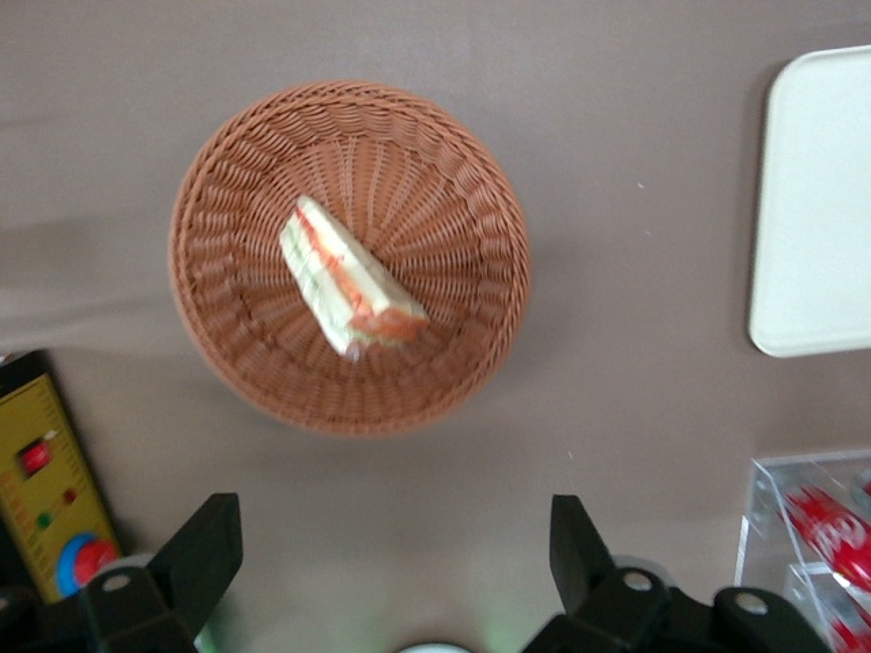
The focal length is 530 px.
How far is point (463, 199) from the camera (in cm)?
44.9
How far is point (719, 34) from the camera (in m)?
0.42
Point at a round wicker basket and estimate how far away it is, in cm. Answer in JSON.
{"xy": [233, 203], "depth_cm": 44.3}
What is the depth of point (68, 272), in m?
0.48
